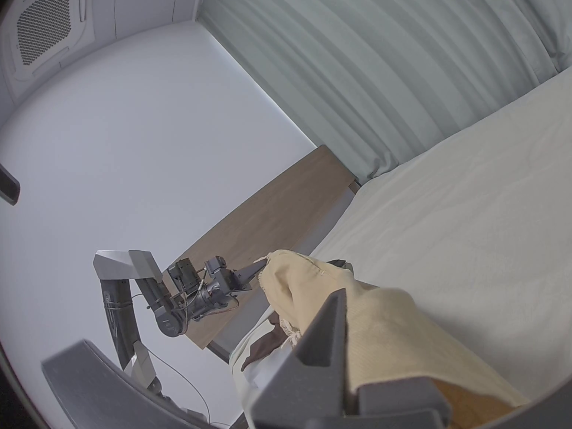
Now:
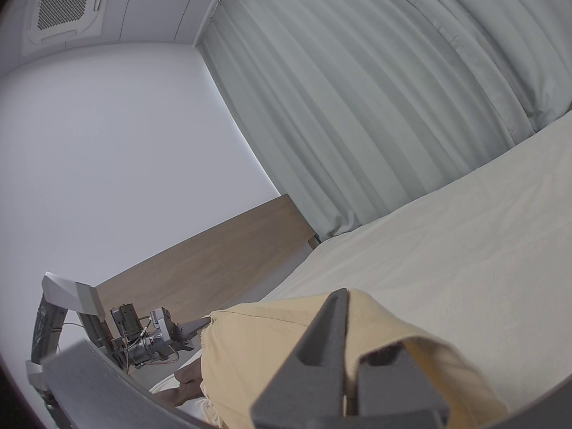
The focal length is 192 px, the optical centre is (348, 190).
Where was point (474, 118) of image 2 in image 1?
[500, 58]
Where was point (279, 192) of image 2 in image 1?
[315, 144]
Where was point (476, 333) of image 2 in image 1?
[524, 224]
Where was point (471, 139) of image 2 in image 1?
[499, 78]
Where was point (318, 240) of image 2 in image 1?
[358, 184]
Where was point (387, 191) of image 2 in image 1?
[422, 130]
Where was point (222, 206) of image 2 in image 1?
[267, 166]
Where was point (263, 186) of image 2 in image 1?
[298, 140]
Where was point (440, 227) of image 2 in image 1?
[480, 158]
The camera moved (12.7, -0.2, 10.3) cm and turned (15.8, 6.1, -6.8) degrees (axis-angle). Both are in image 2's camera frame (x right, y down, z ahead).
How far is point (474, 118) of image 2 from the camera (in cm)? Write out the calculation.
Match in image 1: (500, 58)
Lens distortion: too large to triangulate
Depth ≈ 79.6 cm
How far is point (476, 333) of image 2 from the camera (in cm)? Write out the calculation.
Match in image 1: (524, 224)
Lens distortion: too large to triangulate
Depth ≈ 18.2 cm
